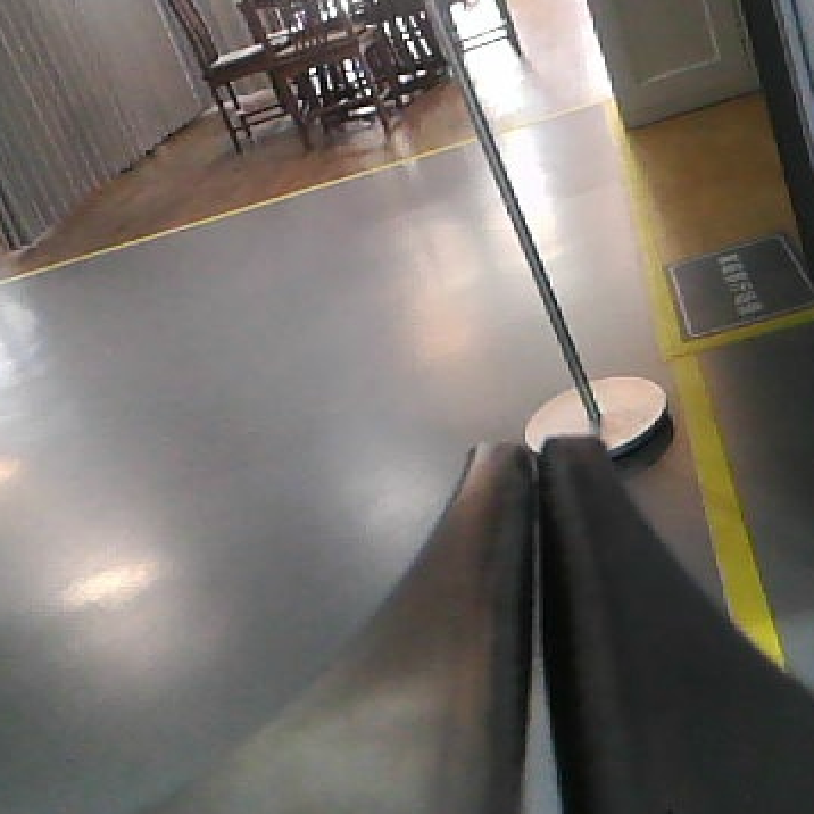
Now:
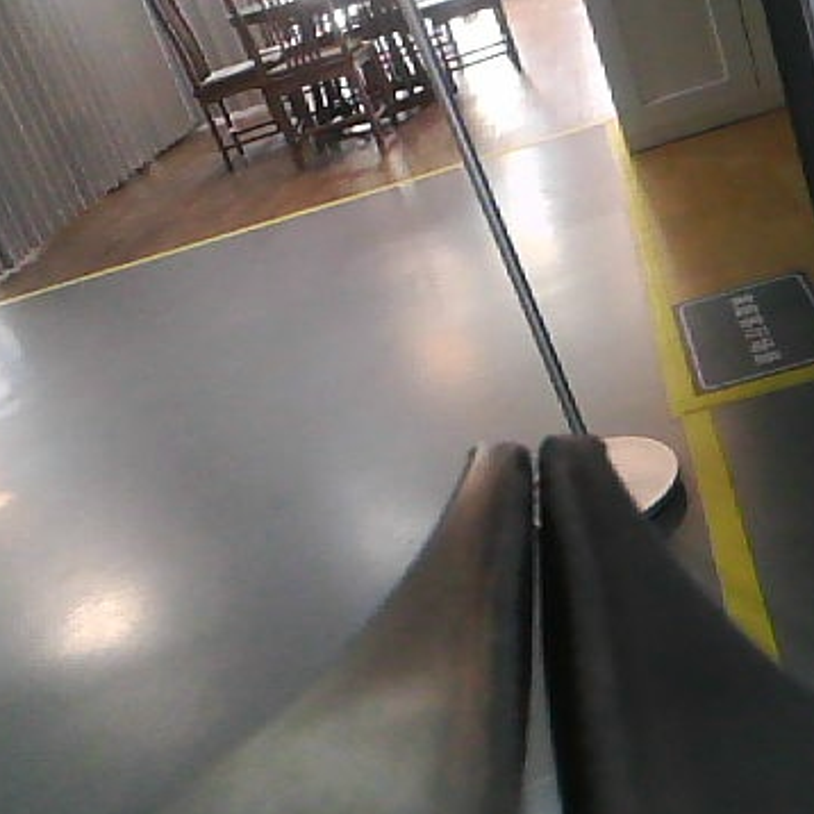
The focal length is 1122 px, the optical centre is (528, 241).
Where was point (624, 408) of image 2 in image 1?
[618, 353]
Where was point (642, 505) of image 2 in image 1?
[633, 434]
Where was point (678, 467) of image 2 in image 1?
[666, 402]
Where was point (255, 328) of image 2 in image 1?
[269, 294]
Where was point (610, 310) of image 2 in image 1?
[605, 271]
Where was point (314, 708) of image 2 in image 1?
on the gripper
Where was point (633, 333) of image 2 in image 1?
[626, 290]
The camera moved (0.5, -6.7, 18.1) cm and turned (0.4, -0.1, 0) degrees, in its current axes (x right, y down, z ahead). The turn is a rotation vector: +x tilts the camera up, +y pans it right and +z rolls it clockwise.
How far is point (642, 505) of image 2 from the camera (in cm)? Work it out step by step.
Match in image 1: (633, 434)
Lens distortion: small
Corrected for the turn = (633, 434) rotated by (-0.4, 0.1, 0) degrees = (635, 442)
Disparity in y = 442 − 505 = -63 px
Pixels from centre = 442 − 241 = 201 px
Depth = (focal length × move down − pixels from centre × move ahead) ÷ disparity = (1122 × (-6.7) − 201 × 18.1) ÷ (-63) = (-7517.4 − 3638.1) ÷ (-63) = -11155.5 ÷ (-63) = 177.1 cm
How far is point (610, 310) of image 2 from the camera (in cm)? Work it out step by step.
Match in image 1: (605, 271)
Lens distortion: small
Corrected for the turn = (605, 271) rotated by (-0.4, 0.1, 0) degrees = (607, 279)
Disparity in y = 279 − 310 = -31 px
Pixels from centre = 279 − 241 = 38 px
Depth = (focal length × move down − pixels from centre × move ahead) ÷ disparity = (1122 × (-6.7) − 38 × 18.1) ÷ (-31) = (-7517.4 − 687.8) ÷ (-31) = -8205.2 ÷ (-31) = 264.7 cm
